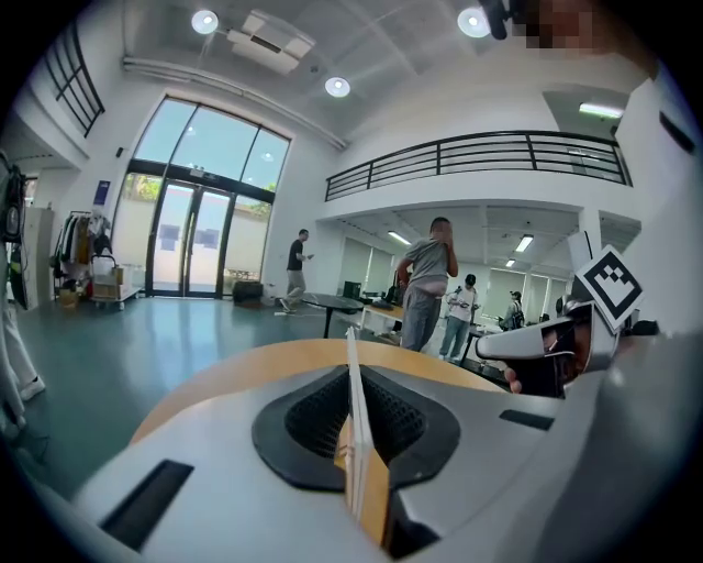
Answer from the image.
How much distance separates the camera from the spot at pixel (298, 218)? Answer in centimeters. approximately 374.1 centimeters
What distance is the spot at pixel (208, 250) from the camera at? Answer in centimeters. approximately 272.1 centimeters
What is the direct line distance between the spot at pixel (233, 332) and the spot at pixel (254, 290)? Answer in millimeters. approximately 1367 millimeters
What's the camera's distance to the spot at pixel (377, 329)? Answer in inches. approximately 145.0 inches
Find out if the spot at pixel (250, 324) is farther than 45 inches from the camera yep
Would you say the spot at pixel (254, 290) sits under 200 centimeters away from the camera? nope
